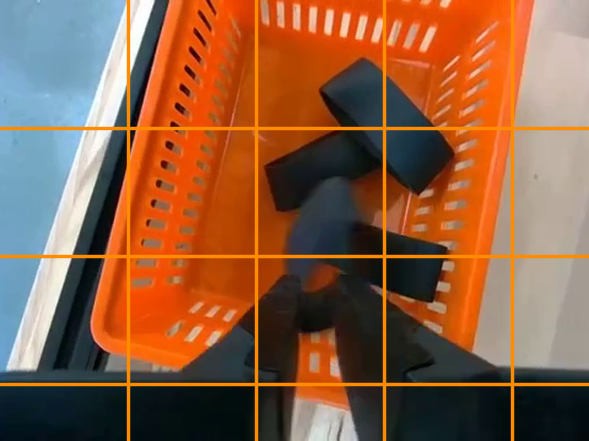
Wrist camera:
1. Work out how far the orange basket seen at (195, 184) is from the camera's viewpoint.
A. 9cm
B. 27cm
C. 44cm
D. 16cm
D
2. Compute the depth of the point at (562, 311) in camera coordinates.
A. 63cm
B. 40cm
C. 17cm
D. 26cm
C
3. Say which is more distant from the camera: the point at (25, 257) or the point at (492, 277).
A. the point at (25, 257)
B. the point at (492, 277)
A
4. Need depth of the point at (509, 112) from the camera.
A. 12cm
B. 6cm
A
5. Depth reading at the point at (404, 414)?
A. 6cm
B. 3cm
A
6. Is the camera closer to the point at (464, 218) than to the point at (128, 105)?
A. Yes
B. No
A
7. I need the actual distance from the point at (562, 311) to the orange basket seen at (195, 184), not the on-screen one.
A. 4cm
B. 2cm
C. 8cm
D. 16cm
D
